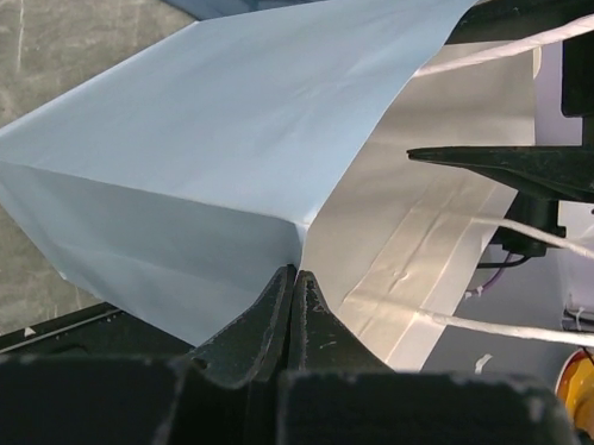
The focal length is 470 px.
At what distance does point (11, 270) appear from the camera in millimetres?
347

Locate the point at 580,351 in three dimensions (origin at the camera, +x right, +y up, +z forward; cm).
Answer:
(50.5, -23.0, 80.4)

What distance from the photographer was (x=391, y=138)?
26.2cm

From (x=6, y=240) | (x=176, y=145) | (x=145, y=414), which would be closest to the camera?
(x=145, y=414)

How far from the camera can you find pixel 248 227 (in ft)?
0.461

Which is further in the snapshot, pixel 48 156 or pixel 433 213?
pixel 433 213

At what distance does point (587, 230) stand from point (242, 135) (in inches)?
18.47

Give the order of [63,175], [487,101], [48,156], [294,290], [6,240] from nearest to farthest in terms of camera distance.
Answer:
[294,290] < [63,175] < [48,156] < [487,101] < [6,240]

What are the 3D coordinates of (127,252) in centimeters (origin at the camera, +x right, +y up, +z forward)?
(-7.4, -1.3, 20.8)

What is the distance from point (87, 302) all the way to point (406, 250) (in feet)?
0.866

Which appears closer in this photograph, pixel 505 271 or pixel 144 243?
pixel 144 243

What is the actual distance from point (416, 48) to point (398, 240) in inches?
4.61

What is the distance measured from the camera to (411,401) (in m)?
0.032

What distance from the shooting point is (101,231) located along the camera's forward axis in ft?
0.689

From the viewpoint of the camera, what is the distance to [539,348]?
2.534ft

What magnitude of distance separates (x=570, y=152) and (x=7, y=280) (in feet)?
1.202

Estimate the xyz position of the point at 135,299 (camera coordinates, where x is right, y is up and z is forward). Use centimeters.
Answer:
(-8.3, -3.9, 24.3)

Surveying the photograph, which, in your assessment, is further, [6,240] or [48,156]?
[6,240]

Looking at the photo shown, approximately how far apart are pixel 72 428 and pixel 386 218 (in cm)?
23.9

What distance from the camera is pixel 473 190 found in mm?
266

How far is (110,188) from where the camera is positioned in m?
0.180

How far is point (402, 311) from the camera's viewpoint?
226 millimetres

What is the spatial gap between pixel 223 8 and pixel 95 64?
13.5 cm
